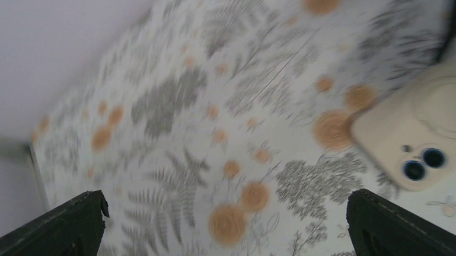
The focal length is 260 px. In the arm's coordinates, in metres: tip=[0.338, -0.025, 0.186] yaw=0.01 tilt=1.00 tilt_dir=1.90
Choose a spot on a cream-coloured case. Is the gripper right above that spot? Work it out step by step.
Cream-coloured case: at (419, 121)
Spot straight below the gripper: (312, 231)
Error right in the picture ~ 0.109 m
Error up in the picture ~ 0.087 m
Picture right, in the arm's axes = (cos(yaw), sin(yaw)) = (cos(0.01), sin(0.01)) = (1.000, 0.010)
Picture up, in the arm's axes = (-sin(yaw), cos(yaw)) = (-0.010, 1.000)
Move = error right * picture right + error up * picture up = 0.109 * (1.000, 0.010) + 0.087 * (-0.010, 1.000) = (0.108, 0.088) m
Target = tip + move = (0.338, -0.025) + (0.108, 0.088) = (0.446, 0.063) m
Length of the move = sqrt(0.108**2 + 0.088**2) = 0.139 m
Lined up (within 0.02 m)? 0.139 >= 0.02, so no
